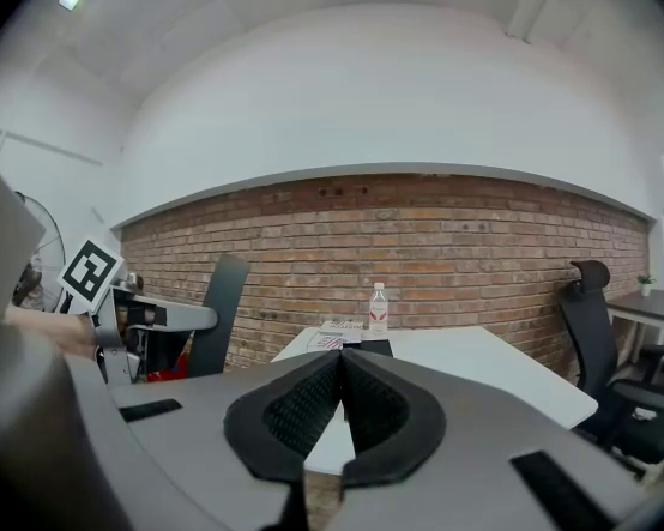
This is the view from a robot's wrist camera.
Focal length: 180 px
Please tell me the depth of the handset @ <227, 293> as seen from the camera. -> Depth: 22.9 cm.
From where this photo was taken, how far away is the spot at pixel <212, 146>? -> Looks like 78.9 cm.
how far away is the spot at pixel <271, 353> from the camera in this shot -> Roughly 88.7 cm from the viewpoint.
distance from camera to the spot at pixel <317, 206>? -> The spot at pixel <317, 206> sits about 82.5 cm away.
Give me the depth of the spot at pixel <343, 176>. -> 79.5 cm from the camera.
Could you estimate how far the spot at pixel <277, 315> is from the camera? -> 87.4 cm, roughly.
